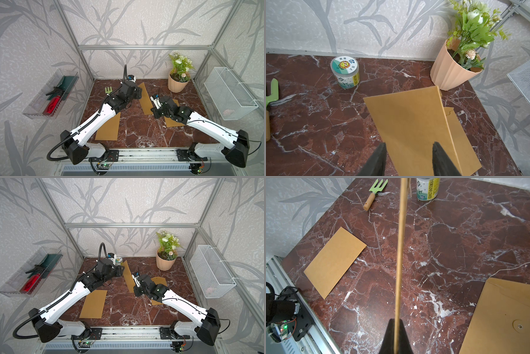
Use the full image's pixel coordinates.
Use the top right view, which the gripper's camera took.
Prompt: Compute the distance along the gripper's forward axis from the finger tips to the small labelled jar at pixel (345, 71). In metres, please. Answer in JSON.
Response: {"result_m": 0.28}

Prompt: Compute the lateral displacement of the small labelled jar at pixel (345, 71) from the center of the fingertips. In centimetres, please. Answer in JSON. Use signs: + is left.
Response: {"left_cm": 21}

